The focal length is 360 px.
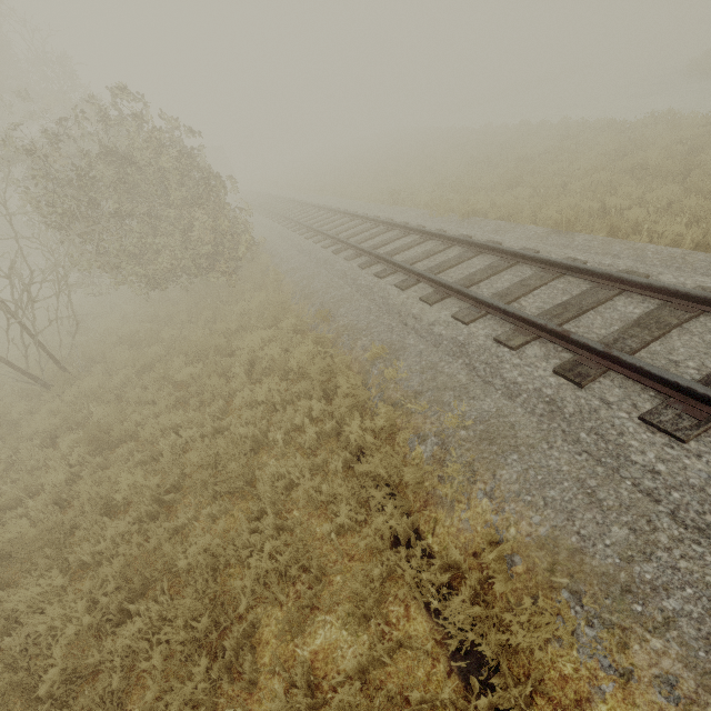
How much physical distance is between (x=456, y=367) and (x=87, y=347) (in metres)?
11.4

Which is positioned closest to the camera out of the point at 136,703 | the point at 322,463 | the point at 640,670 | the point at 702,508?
the point at 640,670

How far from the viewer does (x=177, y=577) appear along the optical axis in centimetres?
417

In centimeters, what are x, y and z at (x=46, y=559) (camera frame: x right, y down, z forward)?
(-398, 262, 457)

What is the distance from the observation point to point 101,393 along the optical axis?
8023mm

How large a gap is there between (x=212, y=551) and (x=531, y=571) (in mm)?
3245

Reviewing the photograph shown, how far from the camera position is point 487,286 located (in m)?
6.39

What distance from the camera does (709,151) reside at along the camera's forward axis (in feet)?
31.0

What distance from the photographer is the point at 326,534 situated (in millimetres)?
3959

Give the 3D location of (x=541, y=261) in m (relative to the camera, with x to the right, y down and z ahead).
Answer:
(3.28, -1.65, 6.26)

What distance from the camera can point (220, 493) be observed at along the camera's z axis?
16.7 ft

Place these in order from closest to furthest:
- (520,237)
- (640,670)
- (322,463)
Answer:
(640,670)
(322,463)
(520,237)

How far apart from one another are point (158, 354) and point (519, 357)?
28.1ft

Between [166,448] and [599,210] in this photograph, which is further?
[599,210]

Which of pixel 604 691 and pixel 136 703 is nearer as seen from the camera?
pixel 604 691

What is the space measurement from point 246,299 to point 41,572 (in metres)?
7.04

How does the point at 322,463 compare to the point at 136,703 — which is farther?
the point at 322,463

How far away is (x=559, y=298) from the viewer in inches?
214

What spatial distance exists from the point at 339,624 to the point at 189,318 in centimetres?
985

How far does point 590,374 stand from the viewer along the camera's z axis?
3973 mm

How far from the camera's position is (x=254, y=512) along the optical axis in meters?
4.47

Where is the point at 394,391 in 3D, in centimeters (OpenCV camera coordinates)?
(57, 52, 514)
